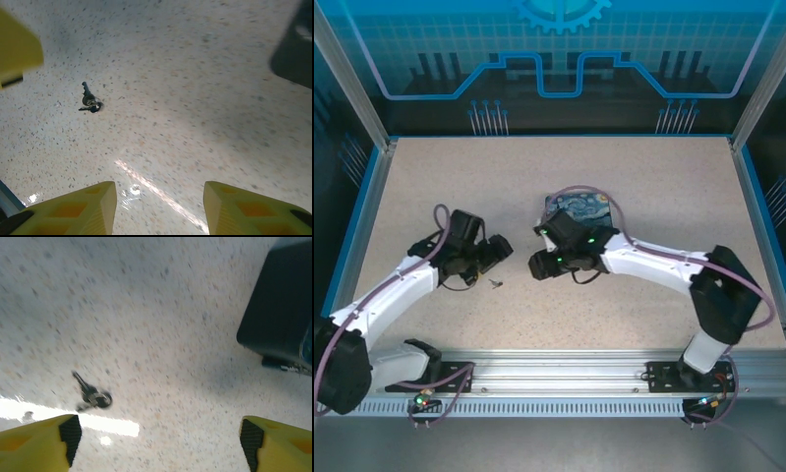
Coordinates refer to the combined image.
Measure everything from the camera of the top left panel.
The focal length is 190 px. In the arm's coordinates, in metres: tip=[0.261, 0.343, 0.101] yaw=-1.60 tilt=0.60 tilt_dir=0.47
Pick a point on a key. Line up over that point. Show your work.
Key: pixel (89, 100)
Where the gripper would land: (190, 162)
Gap right in the image ~ -0.110 m
Gap up in the image ~ 0.065 m
Image right, in the arm's axes = (cos(yaw), sin(yaw)) = (cos(-1.60), sin(-1.60)) = (-0.029, -1.000)
Image up, in the arm's axes = (-sin(yaw), cos(yaw)) = (1.000, -0.029)
Move = gap right * image right + gap up * image up = -0.110 * (-0.029, -1.000) + 0.065 * (1.000, -0.029) = (0.068, 0.108) m
Target = tip + move = (0.261, 0.343) + (0.068, 0.108) = (0.329, 0.451) m
Length of the move = sqrt(0.068**2 + 0.108**2) = 0.128 m
Lined up to begin with (within 0.02 m)? 0.128 >= 0.02, so no
